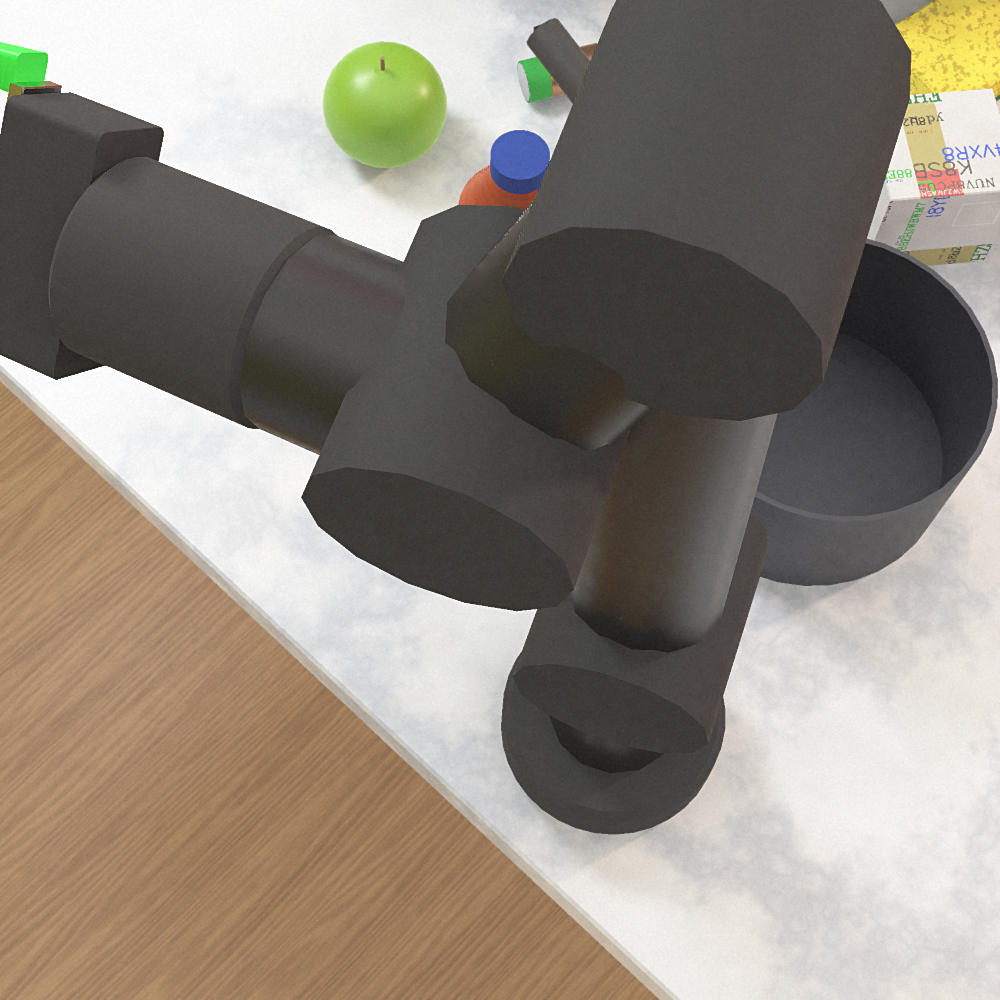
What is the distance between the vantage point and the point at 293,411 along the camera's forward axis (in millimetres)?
540

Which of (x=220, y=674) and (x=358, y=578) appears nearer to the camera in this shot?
(x=358, y=578)

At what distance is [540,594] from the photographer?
1.766 feet

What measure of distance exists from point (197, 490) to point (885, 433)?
390 mm

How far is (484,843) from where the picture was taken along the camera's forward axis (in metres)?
1.683

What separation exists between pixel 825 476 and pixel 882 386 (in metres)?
0.069

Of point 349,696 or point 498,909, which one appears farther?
point 498,909

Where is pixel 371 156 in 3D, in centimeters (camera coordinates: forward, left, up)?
(103.0, 7.5, 20.2)

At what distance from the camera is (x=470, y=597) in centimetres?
56.2

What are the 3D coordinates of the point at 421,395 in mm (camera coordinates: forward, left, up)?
(504, 23, 30)

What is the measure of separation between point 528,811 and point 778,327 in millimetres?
516

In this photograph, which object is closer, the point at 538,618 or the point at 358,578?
the point at 538,618

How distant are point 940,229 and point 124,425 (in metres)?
0.480

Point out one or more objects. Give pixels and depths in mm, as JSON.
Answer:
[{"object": "box", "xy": [943, 180], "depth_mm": 983}]

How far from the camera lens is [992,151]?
99.1 cm

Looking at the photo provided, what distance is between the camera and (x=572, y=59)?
95.5 cm

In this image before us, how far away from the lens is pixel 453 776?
36.00 inches

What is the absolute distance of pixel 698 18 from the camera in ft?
1.471
